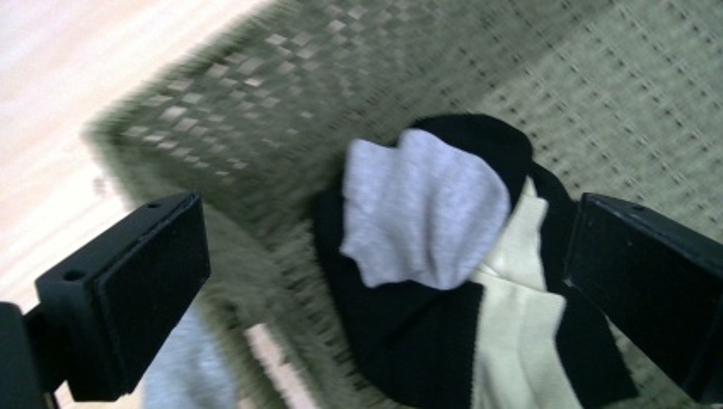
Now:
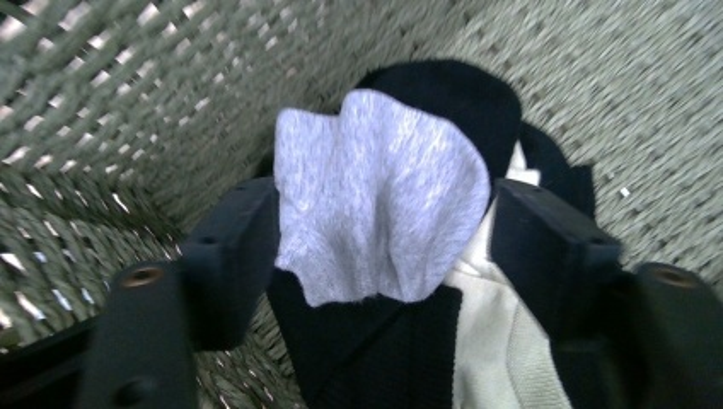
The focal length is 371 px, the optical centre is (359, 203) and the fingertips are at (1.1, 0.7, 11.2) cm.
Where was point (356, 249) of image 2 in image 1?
[410, 239]
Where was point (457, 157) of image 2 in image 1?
[485, 183]
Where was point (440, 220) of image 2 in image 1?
[471, 229]
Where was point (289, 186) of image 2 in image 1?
[357, 194]
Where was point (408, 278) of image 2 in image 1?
[443, 271]
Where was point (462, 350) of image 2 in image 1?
[483, 338]
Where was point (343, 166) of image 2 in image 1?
[402, 180]
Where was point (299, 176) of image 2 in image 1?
[365, 187]
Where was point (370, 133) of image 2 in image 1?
[422, 160]
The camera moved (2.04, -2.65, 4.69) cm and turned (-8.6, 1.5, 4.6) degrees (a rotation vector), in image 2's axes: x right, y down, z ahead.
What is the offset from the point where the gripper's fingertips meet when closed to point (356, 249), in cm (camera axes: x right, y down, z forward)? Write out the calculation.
Match in image 1: (410, 239)
Lens distortion: small
Corrected for the turn = (410, 239) rotated by (8.6, -1.5, -4.6) degrees = (400, 179)
Parallax in y = 179 − 249 = -70 px
Pixels from centre = 179 − 203 = -24 px
Depth = (focal length × move down − pixels from centre × move ahead) / parallax = (371 × (-2.65) − (-24) × 4.69) / (-70) = (-983.15 − (-112.56)) / (-70) = -870.59 / (-70) = 12.4 cm
Right of the camera = (x − centre x) × depth / focal length = (356 − 359) × 12.4 / 371 = -0.1 cm
Down from the camera = (y − centre y) × depth / focal length = (249 − 203) × 12.4 / 371 = 1.5 cm
From the fingertips = (right, down, depth) − fingertips = (-0.1, 1.5, 12.4) − (1.1, 0.7, 11.2) = (-1.2, 0.8, 1.2) cm
If I closed now, would that point be between the fingertips? maybe
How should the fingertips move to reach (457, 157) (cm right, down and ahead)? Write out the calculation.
Match in image 1: (485, 183)
Lens distortion: small
Corrected for the turn = (485, 183) rotated by (8.6, -1.5, -4.6) degrees = (473, 117)
Parallax in y = 117 − 157 = -40 px
Pixels from centre = 117 − 203 = -86 px
Depth = (focal length × move down − pixels from centre × move ahead) / parallax = (371 × (-2.65) − (-86) × 4.69) / (-40) = (-983.15 − (-403.34)) / (-40) = -579.81 / (-40) = 14.5 cm
Right of the camera = (x − centre x) × depth / focal length = (457 − 359) × 14.5 / 371 = 3.8 cm
Down from the camera = (y − centre y) × depth / focal length = (157 − 203) × 14.5 / 371 = -1.8 cm
From the fingertips = (right, down, depth) − fingertips = (3.8, -1.8, 14.5) − (1.1, 0.7, 11.2) = (2.7, -2.5, 3.3) cm
If I closed now, would that point be between the fingertips? no
